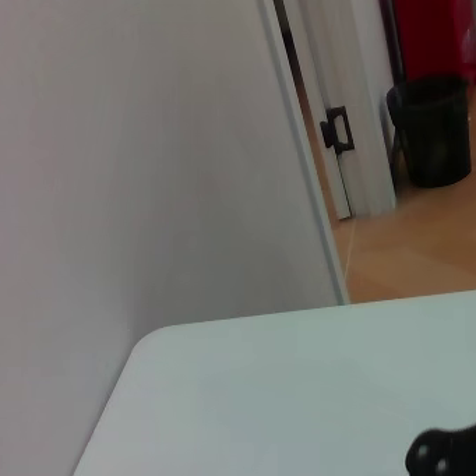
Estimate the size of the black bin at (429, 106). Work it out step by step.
Actual size ≈ 28.3 cm
Edges: (426, 77), (431, 186)
Size in pixels = √((431 − 426)² + (186 − 77)²) = 109 px
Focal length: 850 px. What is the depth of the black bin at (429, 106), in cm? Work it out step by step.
Distance = focal length × actual size / size in pixels = 850 × 28.3 / 109 = 220.7 cm
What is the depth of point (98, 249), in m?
0.654
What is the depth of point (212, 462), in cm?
56.0
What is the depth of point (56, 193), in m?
0.603
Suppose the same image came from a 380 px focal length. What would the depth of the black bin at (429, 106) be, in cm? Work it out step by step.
Distance = focal length × actual size / size in pixels = 380 × 28.3 / 109 = 98.7 cm
